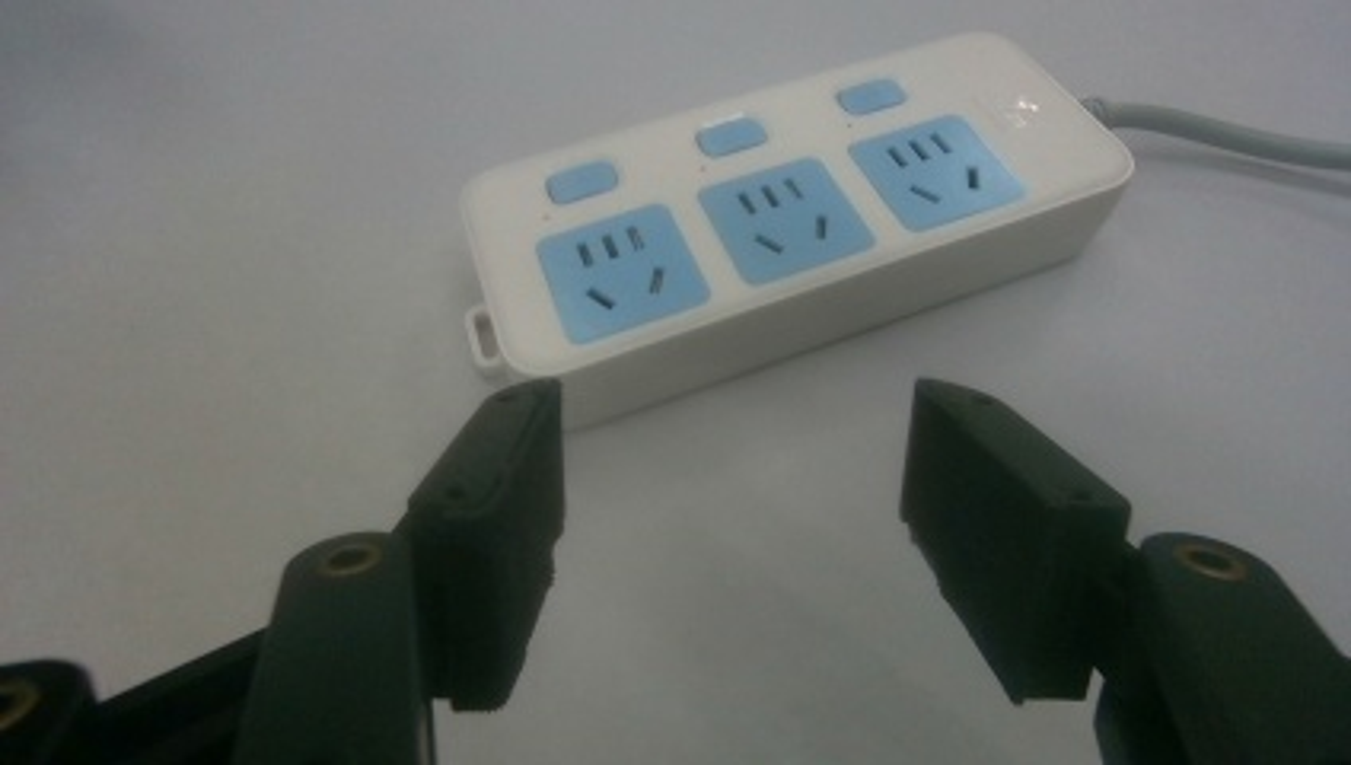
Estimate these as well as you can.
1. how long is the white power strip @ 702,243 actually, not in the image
Around 17.6cm, longest side.
